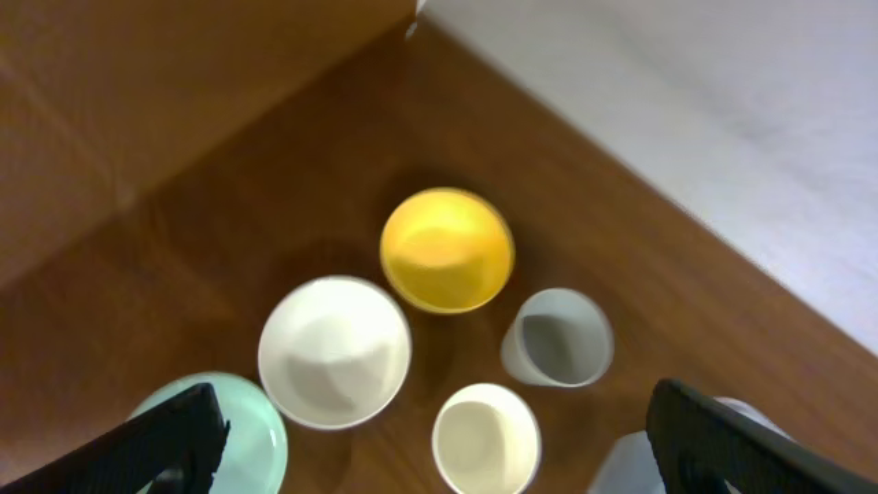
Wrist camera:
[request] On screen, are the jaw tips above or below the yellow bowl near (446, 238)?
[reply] below
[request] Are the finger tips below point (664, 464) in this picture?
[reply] no
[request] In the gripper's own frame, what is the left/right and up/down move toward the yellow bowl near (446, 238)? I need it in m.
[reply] 0.005 right, 0.117 down
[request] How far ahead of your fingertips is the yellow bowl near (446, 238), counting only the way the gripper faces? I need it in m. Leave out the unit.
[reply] 0.338
